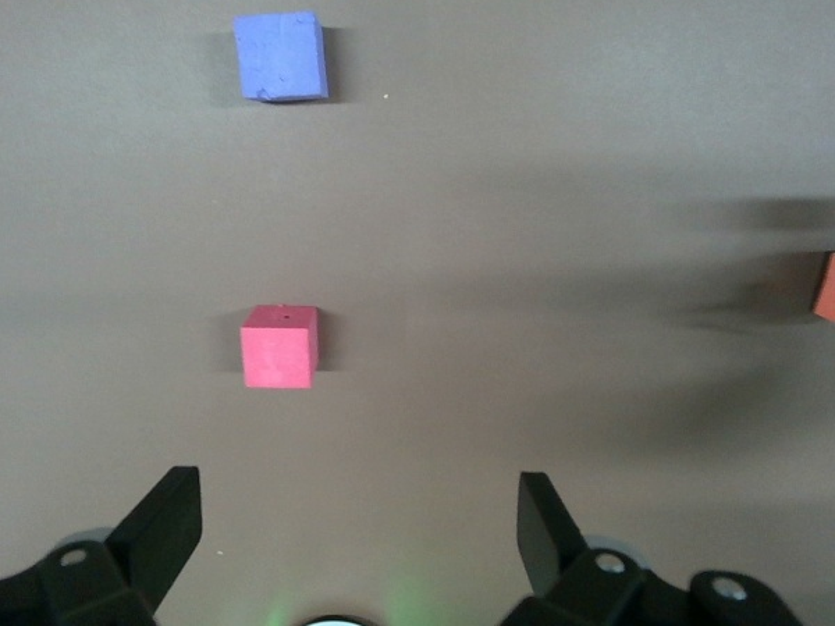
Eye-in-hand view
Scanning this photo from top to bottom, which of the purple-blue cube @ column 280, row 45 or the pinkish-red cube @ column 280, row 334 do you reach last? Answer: The pinkish-red cube
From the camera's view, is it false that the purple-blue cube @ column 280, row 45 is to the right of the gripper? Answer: Yes
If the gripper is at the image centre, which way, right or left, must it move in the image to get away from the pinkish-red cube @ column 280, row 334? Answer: Right
